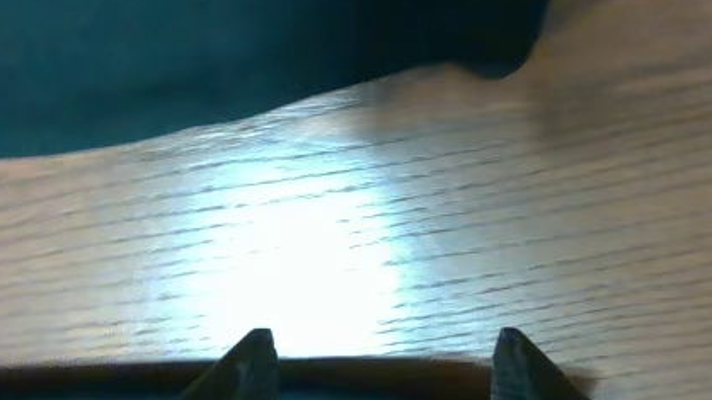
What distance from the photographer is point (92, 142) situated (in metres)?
0.141

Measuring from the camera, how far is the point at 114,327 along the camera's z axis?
16.3cm

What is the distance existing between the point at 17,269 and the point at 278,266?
0.075 metres

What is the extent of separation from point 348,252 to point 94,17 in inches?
3.25

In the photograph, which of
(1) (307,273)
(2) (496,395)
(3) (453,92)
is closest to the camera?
(2) (496,395)

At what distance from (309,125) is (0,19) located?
0.077m

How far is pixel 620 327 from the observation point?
0.468 feet

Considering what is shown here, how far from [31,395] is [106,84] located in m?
0.105

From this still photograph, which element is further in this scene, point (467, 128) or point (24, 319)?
point (24, 319)

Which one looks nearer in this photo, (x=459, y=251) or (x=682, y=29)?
(x=682, y=29)

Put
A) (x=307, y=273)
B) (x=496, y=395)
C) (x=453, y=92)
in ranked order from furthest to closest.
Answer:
(x=307, y=273) > (x=453, y=92) > (x=496, y=395)

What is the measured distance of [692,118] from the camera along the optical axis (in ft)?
0.392

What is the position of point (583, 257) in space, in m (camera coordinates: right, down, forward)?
(0.057, 0.014, 0.136)

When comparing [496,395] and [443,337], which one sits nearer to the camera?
[496,395]

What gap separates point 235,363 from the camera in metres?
0.080

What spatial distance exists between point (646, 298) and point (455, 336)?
50 mm

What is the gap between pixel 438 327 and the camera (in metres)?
0.149

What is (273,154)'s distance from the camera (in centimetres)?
13.6

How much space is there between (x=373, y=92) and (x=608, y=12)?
54 mm

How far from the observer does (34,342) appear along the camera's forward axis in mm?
169

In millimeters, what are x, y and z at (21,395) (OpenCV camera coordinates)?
(-103, 60, 178)

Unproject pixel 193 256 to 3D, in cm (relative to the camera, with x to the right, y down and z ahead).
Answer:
(-4.3, 1.5, 15.0)

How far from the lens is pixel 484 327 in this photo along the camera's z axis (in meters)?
0.148
